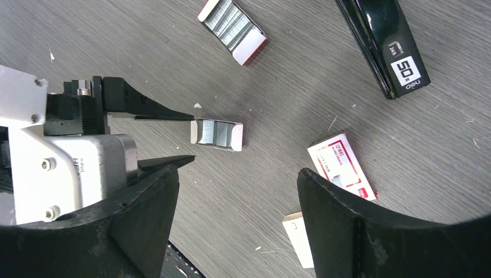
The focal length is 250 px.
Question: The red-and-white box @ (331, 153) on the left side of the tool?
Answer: no

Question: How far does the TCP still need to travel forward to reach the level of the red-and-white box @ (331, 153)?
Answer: Estimated 57 mm.

